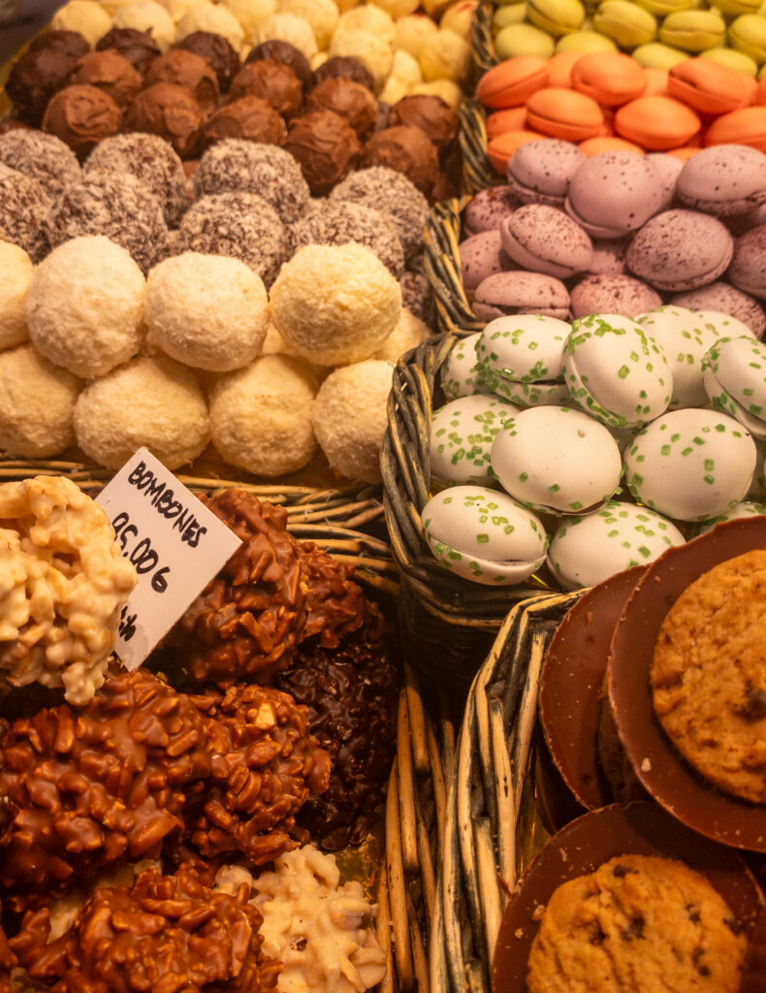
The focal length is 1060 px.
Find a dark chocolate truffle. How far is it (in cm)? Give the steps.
Location: (111, 215)
Endpoints: (53, 201), (167, 232)
Span in pixels = sqrt((167 - 53)**2 + (232 - 201)**2) = 118 px
Real span ~ 3.9 cm
Distance from the camera = focal length * real span / span in pixels = 1060 * 3.9 / 118 = 35.0 cm
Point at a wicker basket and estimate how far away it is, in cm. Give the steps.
Location: (426, 585)
Endpoints: (401, 359), (461, 689)
Span in pixels = sqrt((461 - 401)**2 + (689 - 359)**2) = 335 px
Real span ~ 8.8 cm
Distance from the camera = focal length * real span / span in pixels = 1060 * 8.8 / 335 = 27.8 cm
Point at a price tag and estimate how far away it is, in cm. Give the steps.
Location: (160, 549)
Endpoints: (134, 668), (160, 462)
Span in pixels = sqrt((160 - 134)**2 + (668 - 462)**2) = 208 px
Real span ~ 5.0 cm
Distance from the camera = focal length * real span / span in pixels = 1060 * 5.0 / 208 = 25.5 cm
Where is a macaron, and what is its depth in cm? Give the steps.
Location: (681, 250)
Endpoints: (626, 258), (733, 242)
Span in pixels = sqrt((733 - 626)**2 + (258 - 242)**2) = 108 px
Real span ~ 3.6 cm
Distance from the camera = focal length * real span / span in pixels = 1060 * 3.6 / 108 = 35.3 cm
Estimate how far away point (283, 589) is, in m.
0.253
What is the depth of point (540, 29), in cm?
45.2
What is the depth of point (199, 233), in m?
0.350
